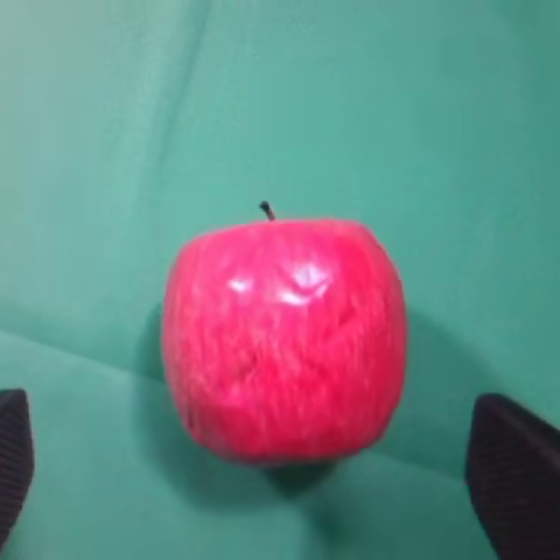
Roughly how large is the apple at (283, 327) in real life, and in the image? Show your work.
True size ≈ 6.5 cm
Endpoints: (283, 219), (283, 463)
Size in the image = 463 − 219 = 244 px
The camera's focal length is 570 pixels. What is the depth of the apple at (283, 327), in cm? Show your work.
Depth = focal length × true size / size in the image = 570 × 6.5 / 244 = 15.2 cm
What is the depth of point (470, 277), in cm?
22.1
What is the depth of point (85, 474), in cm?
20.8
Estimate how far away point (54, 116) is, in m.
0.23
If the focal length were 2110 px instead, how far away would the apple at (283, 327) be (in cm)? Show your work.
Depth = focal length × true size / size in the image = 2110 × 6.5 / 244 = 56.2 cm
